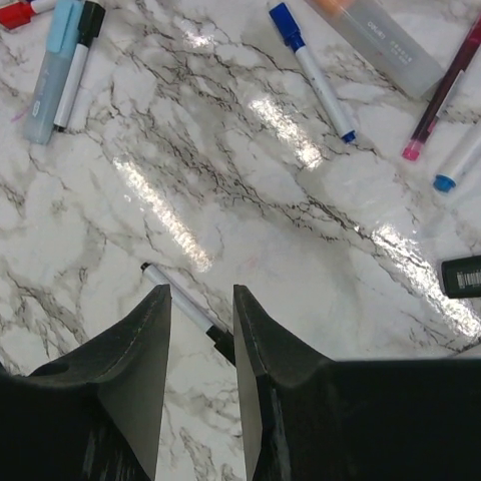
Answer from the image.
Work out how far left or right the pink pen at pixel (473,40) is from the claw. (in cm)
right 16.1 cm
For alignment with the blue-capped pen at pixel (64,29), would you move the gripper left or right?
left
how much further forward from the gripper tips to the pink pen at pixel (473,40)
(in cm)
16.1 cm
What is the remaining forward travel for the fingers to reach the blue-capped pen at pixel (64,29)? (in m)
0.247 m
